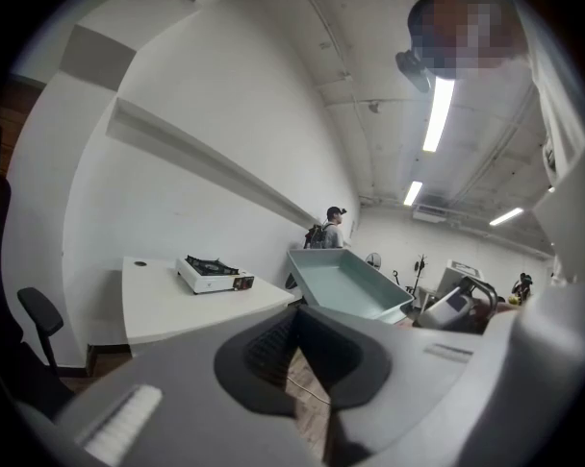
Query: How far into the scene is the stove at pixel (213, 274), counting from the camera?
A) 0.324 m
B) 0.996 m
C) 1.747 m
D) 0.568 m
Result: D
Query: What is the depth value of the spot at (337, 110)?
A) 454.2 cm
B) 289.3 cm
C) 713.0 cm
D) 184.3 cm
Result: D
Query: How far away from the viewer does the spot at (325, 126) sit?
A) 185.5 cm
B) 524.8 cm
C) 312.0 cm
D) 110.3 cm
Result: A
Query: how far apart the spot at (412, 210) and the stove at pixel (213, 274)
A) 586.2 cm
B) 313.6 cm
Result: A
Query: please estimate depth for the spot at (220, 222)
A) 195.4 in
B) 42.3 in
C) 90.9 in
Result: B
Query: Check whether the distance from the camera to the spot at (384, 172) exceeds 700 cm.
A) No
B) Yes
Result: A
